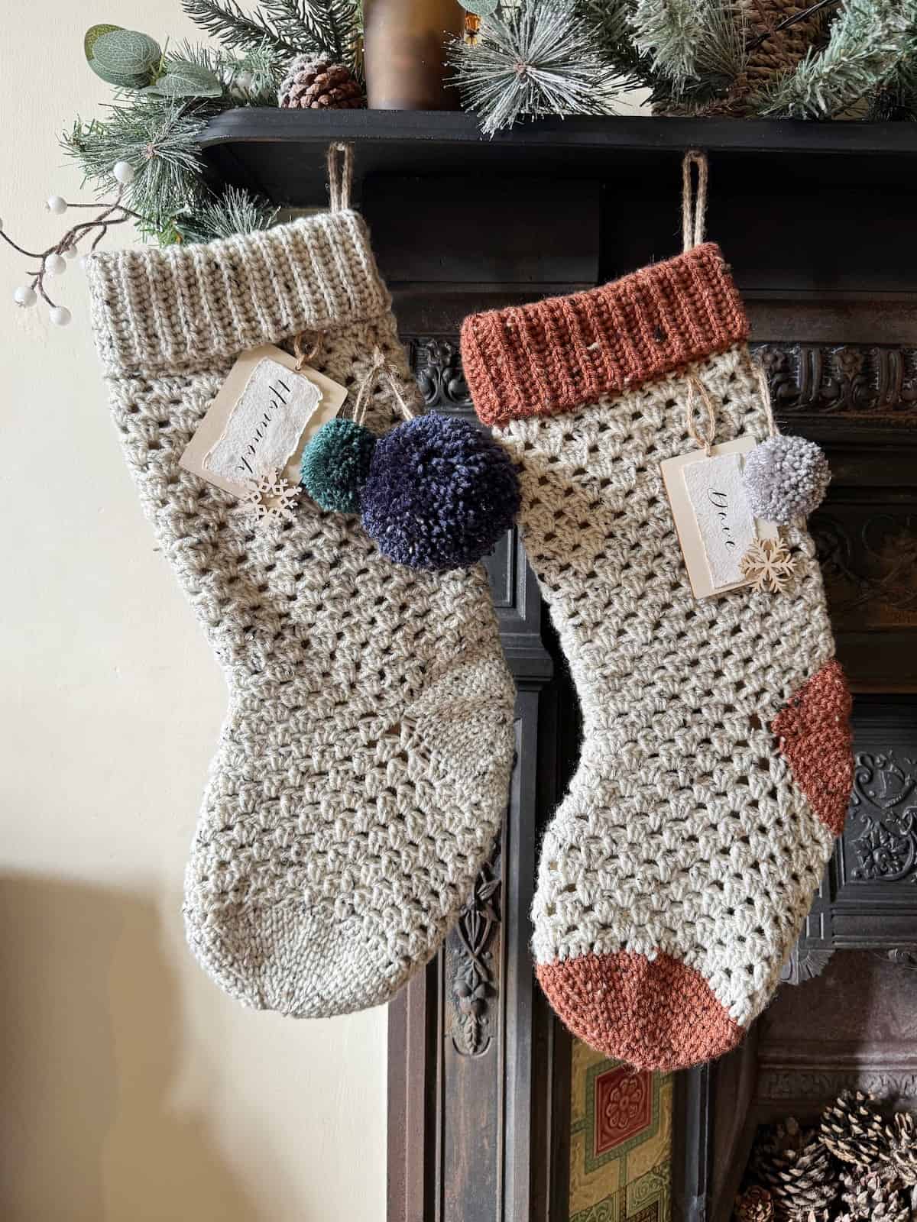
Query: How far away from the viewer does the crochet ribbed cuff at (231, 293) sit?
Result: About 0.774 m.
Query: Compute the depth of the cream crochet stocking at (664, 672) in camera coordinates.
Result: About 0.798 m.
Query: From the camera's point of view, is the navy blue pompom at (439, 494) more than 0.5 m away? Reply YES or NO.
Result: YES.
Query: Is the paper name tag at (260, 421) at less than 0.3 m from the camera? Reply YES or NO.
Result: NO.
